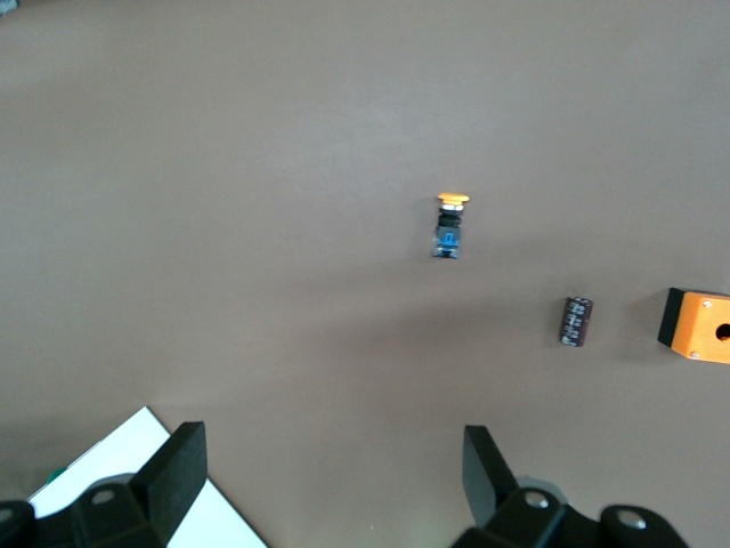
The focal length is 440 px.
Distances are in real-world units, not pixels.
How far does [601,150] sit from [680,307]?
22.5cm

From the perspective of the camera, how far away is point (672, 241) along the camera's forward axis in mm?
567

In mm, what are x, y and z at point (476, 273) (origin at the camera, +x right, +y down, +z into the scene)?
(146, -3, 594)

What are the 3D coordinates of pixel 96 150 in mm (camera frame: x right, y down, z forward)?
(-372, -172, 599)

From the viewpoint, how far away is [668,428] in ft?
2.021

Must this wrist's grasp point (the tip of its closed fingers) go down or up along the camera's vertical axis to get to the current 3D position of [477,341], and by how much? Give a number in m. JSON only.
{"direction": "down", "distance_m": 0.032}

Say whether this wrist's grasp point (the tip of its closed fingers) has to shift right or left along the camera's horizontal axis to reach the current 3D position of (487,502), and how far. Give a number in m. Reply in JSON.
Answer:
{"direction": "right", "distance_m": 0.043}

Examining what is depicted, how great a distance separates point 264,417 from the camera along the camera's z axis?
2.161ft

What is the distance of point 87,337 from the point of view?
0.655 m

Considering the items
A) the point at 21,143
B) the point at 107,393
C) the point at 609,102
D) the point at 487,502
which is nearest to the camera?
the point at 487,502

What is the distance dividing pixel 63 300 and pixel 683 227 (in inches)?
34.13

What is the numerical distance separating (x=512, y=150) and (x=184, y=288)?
1.592ft

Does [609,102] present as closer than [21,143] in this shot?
Yes

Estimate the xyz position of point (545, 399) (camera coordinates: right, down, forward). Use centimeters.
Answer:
(25.1, 17.4, 62.1)

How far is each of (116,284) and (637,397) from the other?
2.480 ft

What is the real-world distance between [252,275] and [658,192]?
0.545 metres

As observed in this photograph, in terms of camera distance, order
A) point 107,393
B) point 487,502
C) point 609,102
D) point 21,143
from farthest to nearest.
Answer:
1. point 107,393
2. point 21,143
3. point 609,102
4. point 487,502

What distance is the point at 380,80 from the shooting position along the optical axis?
0.555 m

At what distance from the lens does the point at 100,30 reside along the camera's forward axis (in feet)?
1.864

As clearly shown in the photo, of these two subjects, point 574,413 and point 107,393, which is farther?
point 107,393

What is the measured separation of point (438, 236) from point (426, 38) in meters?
0.245

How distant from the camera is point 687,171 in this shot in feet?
1.802

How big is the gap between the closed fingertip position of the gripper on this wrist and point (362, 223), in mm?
447

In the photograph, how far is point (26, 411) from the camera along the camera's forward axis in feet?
2.253

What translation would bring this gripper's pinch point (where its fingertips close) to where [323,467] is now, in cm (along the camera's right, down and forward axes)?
(-5.7, 23.1, 50.4)

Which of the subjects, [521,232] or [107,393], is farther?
[107,393]

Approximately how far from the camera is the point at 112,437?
0.583 meters
